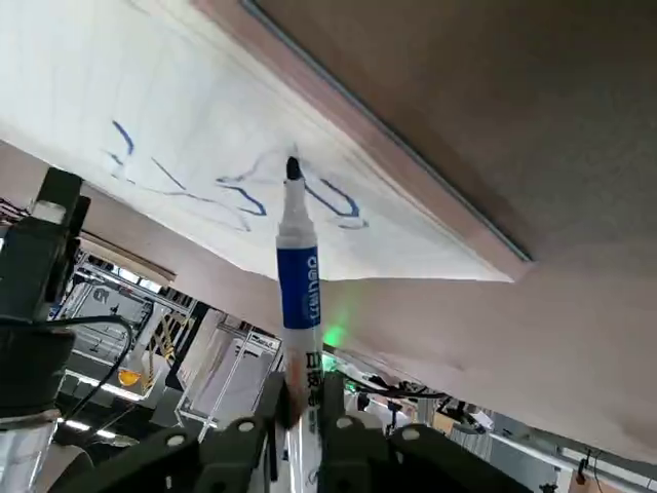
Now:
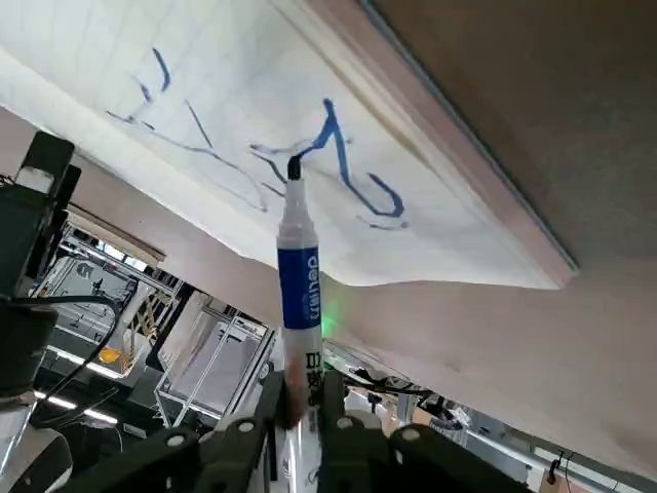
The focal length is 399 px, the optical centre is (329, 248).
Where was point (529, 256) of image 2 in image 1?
[477, 251]
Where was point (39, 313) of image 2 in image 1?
[57, 335]
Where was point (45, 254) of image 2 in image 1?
[61, 280]
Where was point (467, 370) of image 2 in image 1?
[469, 367]
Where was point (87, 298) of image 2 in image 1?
[100, 318]
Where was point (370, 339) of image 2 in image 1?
[376, 344]
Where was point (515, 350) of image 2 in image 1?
[504, 343]
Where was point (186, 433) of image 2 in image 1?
on the gripper
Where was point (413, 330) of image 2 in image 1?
[411, 331]
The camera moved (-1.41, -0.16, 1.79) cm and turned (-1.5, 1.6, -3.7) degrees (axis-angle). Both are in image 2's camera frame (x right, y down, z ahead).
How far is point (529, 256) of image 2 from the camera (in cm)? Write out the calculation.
In image 1: (477, 251)
Lens distortion: small
With the camera's turn undone = (477, 251) rotated by (1.5, -1.6, 3.7) degrees = (464, 250)
Shift in x = 464 - 529 = -65 px
Pixels from centre = 464 - 329 = 135 px
Depth = (focal length × move right - pixels from centre × move ahead) / shift = (399 × (-1.41) - 135 × 1.79) / (-65) = (-562.59 - 241.65) / (-65) = -804.24 / (-65) = 12.4 cm
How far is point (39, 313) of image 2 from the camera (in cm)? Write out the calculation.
In image 1: (57, 335)
Lens distortion: small
With the camera's turn undone = (57, 335) rotated by (1.5, -1.6, 3.7) degrees = (37, 307)
Shift in y = 307 - 313 = -6 px, too small to triangulate
Depth ≈ 27.1 cm
